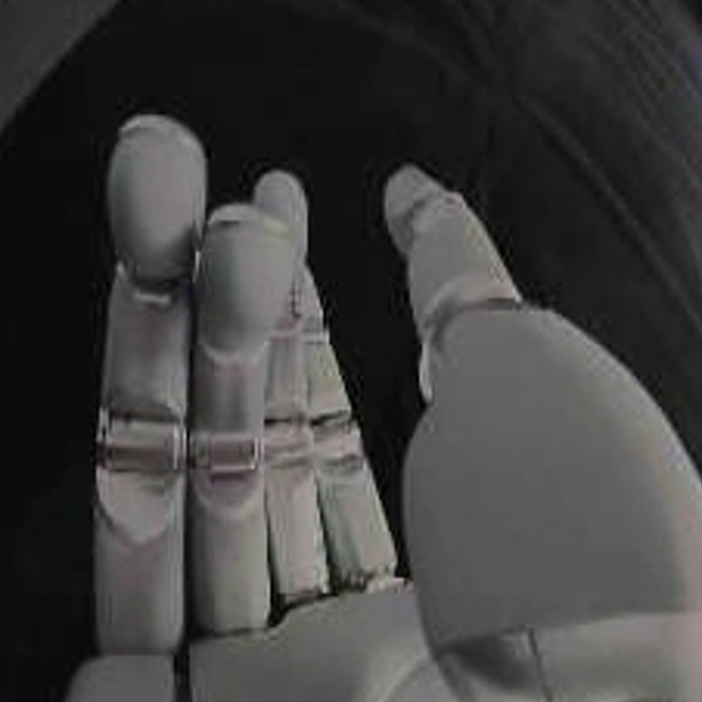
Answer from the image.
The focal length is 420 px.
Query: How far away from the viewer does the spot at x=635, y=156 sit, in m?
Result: 1.058
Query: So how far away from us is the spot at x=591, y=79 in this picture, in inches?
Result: 40.1
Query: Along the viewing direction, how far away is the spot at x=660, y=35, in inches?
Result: 55.3
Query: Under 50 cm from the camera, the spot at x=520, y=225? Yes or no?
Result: no
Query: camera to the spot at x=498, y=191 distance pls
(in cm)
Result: 77.5
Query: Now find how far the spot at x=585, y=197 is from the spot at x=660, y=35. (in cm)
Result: 134.7
